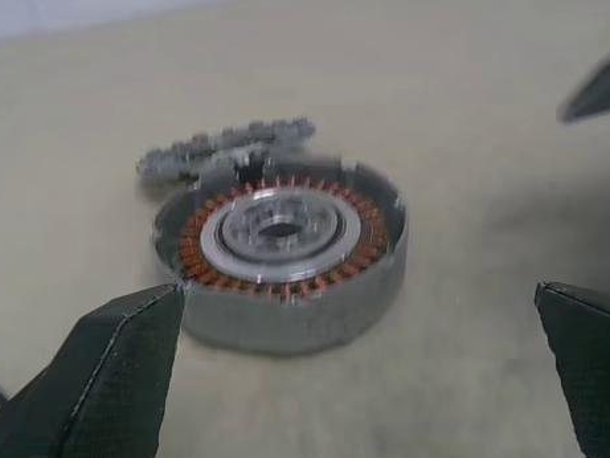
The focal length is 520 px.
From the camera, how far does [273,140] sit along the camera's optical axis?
0.835ft

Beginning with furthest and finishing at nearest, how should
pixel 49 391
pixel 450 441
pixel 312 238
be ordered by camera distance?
pixel 312 238 > pixel 450 441 > pixel 49 391

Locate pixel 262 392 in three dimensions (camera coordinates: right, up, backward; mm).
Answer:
(-13, -51, -158)

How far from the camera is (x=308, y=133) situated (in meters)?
0.262

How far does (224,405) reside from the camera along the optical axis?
6.08 inches

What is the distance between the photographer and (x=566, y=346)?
0.295 ft

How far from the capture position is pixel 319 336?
6.64 inches

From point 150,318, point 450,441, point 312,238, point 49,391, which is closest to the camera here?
point 49,391

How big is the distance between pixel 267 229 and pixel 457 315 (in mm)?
74

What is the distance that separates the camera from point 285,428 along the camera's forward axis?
0.147m

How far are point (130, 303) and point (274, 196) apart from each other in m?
0.129

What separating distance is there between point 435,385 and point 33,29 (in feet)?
1.772

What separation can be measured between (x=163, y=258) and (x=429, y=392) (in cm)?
9.9

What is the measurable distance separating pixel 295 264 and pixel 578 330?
0.103m

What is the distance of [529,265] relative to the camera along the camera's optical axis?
201mm

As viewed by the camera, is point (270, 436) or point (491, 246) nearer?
point (270, 436)

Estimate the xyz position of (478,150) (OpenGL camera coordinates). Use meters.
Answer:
(0.091, 0.041, -0.275)

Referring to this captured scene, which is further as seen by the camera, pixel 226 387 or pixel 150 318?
pixel 226 387

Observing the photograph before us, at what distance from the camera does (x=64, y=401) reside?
0.060m

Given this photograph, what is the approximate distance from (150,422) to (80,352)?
19 mm

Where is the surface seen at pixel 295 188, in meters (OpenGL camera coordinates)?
(-0.004, 0.016, -0.213)

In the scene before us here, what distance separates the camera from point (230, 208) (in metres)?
0.202

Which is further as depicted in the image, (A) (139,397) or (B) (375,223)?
(B) (375,223)
